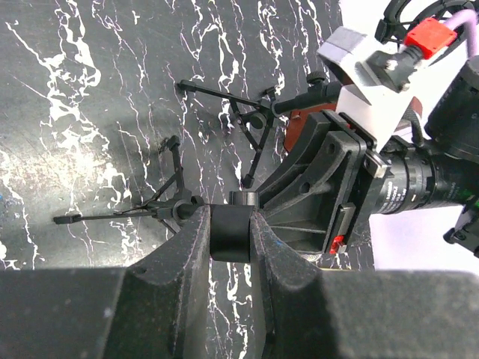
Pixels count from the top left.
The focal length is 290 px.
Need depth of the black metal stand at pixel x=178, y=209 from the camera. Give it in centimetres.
28.1 cm.
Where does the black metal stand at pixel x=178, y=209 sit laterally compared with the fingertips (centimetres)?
Left 5.1 cm.
